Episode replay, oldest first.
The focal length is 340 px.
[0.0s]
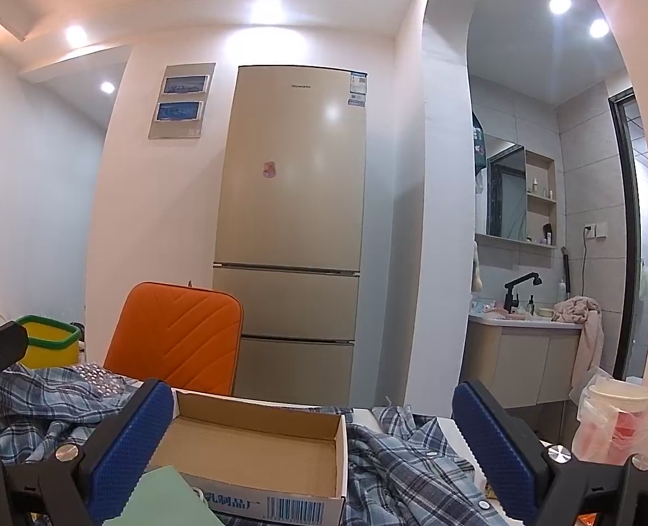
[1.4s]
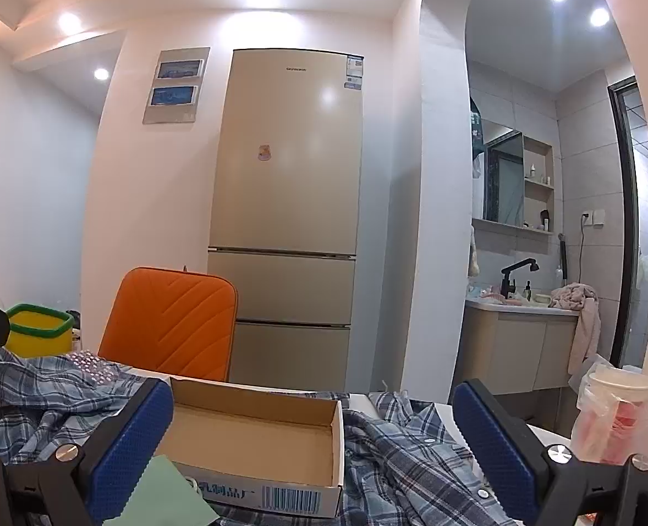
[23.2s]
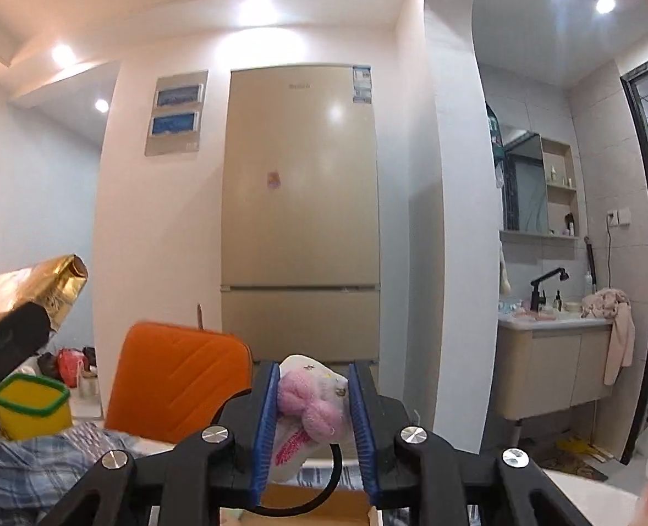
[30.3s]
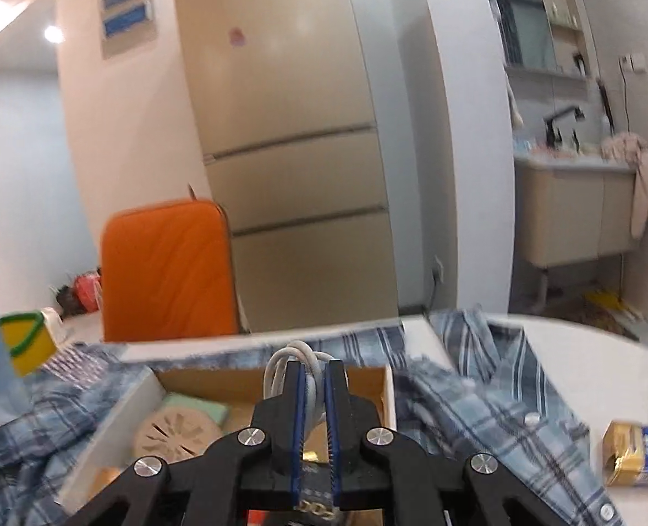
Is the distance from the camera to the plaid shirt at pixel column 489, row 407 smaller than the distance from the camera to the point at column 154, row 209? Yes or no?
Yes
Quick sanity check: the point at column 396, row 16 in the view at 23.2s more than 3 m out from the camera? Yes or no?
No
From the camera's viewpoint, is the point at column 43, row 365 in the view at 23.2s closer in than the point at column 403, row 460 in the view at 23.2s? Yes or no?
No
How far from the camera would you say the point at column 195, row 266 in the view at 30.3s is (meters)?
0.46 m
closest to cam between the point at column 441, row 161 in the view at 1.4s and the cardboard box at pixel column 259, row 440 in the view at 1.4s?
The cardboard box at pixel column 259, row 440 in the view at 1.4s
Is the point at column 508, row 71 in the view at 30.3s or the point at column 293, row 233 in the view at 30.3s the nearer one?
The point at column 293, row 233 in the view at 30.3s
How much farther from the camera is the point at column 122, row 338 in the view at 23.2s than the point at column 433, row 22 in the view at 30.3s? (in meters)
0.69 m
